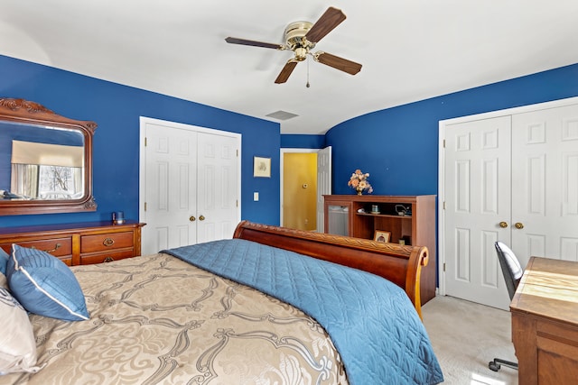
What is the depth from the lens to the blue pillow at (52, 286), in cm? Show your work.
Edges: (7, 282), (78, 282)
Physical size across the line of sight ≈ 26.5 cm
Apparent size = 78 − 7 = 71 px
Focal length ≈ 280 px
Distance = focal length × physical size ÷ apparent size = 280 × 26.5 ÷ 71 = 104.5 cm
